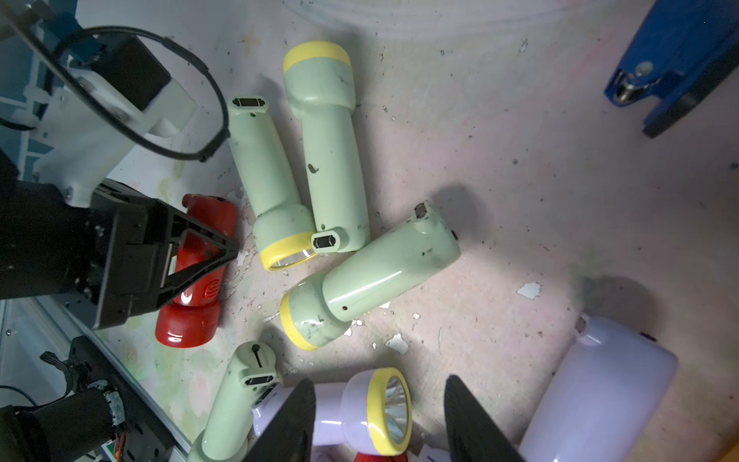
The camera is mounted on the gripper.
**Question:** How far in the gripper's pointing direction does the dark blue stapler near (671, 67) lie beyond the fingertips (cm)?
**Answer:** 6.8 centimeters

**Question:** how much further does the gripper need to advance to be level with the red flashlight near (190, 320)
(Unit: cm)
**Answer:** 10.4 centimeters

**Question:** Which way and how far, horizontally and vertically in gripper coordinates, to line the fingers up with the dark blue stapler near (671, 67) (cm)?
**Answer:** Right by 12.6 centimeters, up by 10.0 centimeters

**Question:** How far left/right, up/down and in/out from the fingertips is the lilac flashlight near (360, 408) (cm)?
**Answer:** Left by 0.9 centimeters, down by 6.9 centimeters, forward by 3.6 centimeters

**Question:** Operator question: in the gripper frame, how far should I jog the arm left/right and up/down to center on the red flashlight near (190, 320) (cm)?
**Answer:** Left by 15.6 centimeters, down by 6.8 centimeters

